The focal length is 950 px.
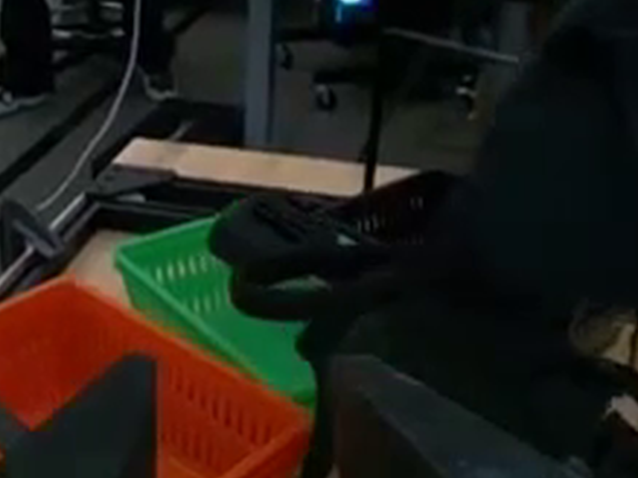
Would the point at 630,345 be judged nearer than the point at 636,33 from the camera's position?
No

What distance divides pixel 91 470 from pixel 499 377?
20.2 centimetres

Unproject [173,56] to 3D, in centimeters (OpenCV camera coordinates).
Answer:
(-58.1, -71.9, 369.2)

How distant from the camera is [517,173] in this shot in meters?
0.227

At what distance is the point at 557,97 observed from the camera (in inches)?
8.68

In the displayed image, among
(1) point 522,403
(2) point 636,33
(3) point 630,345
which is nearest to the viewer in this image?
(2) point 636,33

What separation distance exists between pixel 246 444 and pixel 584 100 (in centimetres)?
21.3

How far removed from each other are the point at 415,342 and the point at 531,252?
0.054 metres

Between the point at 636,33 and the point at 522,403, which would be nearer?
the point at 636,33

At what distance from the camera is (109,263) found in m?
0.680

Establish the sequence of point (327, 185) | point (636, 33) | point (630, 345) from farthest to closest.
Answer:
point (327, 185) > point (630, 345) > point (636, 33)

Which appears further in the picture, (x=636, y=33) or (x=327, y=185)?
(x=327, y=185)

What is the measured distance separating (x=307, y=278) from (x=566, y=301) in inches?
4.48

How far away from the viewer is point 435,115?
3370 mm

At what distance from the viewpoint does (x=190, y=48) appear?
382.0 centimetres

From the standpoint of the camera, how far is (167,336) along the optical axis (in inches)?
15.70

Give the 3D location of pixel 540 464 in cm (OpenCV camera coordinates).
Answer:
(1.8, 1.9, 8.2)

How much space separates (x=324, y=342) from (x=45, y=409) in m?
0.189

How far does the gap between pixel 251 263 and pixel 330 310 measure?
32mm

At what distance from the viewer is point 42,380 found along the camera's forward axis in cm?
43.7

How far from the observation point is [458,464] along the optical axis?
3.14 inches

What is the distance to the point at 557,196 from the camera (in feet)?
0.739

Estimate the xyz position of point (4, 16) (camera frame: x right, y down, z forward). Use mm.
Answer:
(-1100, -781, 3179)
